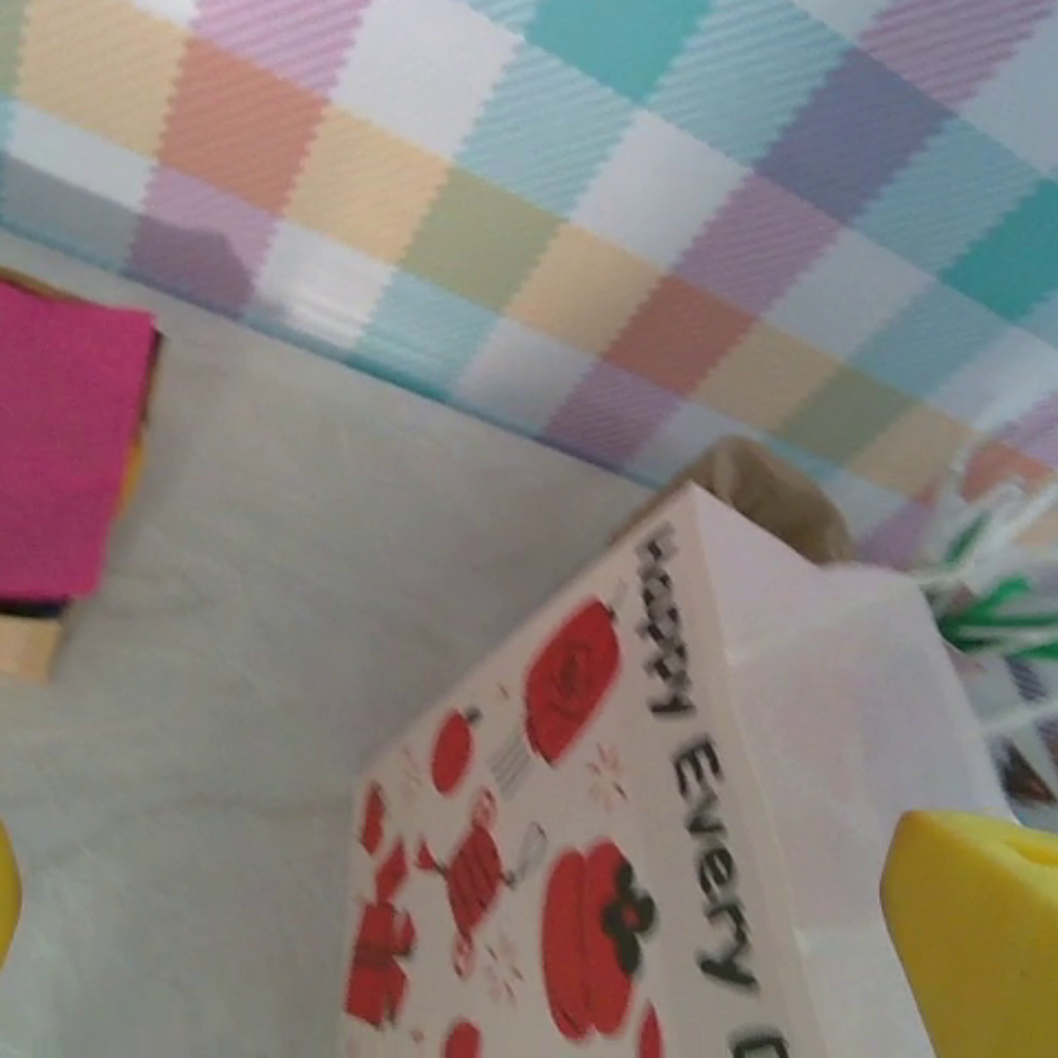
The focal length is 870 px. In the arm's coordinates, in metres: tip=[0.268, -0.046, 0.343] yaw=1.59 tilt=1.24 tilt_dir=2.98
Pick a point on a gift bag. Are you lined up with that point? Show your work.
Gift bag: at (697, 838)
Going straight down, the gripper lands: below the picture
Gap right in the picture ≈ 0.119 m
Gap up in the picture ≈ 0.057 m
Picture right, in the arm's axes = (cos(yaw), sin(yaw)) = (cos(1.59), sin(1.59)) = (-0.019, 1.000)
Picture up, in the arm's axes = (-sin(yaw), cos(yaw)) = (-1.000, -0.019)
Move = gap right × picture right + gap up × picture up = 0.119 × (-0.019, 1.000) + 0.057 × (-1.000, -0.019) = (-0.059, 0.118) m
Target = tip + move = (0.268, -0.046) + (-0.059, 0.118) = (0.209, 0.072) m
Distance to move = √((-0.059)² + 0.118²) = 0.132 m
Lined up (within 0.02 m)? 0.132 ≥ 0.02, so no
